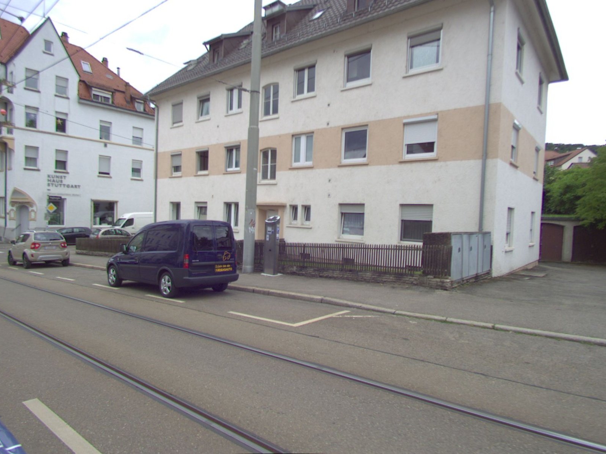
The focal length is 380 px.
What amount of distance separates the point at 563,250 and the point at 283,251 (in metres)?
18.7

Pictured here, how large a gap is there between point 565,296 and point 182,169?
61.9 ft

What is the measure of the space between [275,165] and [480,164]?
8.66 meters

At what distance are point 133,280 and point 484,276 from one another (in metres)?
9.36

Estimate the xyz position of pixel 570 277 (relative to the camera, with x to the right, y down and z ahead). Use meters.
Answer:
(9.64, 1.76, 14.24)

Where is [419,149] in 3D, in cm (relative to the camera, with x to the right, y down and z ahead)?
(449, -293, 1490)

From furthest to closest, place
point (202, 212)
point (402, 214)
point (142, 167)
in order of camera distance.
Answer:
point (142, 167) → point (202, 212) → point (402, 214)

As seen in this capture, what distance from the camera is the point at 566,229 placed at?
22.2 metres

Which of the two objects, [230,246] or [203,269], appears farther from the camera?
[230,246]

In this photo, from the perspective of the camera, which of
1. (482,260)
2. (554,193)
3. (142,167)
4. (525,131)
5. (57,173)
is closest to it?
(482,260)

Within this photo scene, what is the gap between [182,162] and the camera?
70.8ft

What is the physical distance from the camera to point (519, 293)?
8.47 metres

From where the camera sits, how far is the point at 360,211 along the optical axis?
14.6m

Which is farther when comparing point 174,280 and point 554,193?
point 554,193

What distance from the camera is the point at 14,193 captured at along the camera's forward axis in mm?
29494

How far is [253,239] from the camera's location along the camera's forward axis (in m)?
11.9

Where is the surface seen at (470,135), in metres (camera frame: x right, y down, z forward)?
(5.20, -2.77, 12.03)

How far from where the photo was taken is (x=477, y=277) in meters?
10.2

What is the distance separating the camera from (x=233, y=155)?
18991mm

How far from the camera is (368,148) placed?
559 inches

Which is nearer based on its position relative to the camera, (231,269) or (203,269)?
(203,269)

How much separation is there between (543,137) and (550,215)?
23.9ft

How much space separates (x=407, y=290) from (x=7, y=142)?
33742 mm
